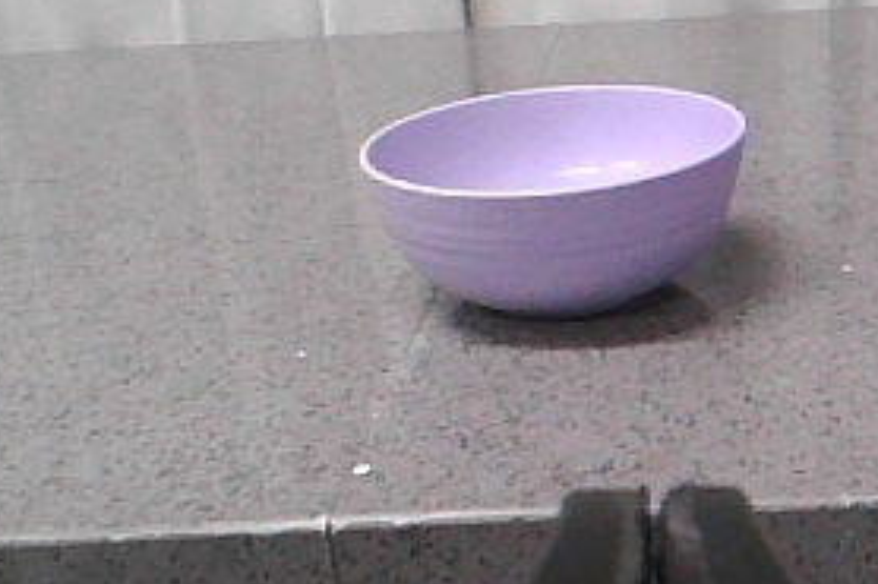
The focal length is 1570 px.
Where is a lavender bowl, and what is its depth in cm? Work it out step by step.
Pixel: (538, 200)
Edges: (377, 200), (727, 200)
Apparent size = 727 - 377 = 350 px
Physical size: about 11.3 cm
Depth = focal length * physical size / apparent size = 1570 * 11.3 / 350 = 50.7 cm
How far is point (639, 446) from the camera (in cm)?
43.7
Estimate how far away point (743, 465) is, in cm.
42.2
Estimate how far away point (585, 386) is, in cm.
47.6
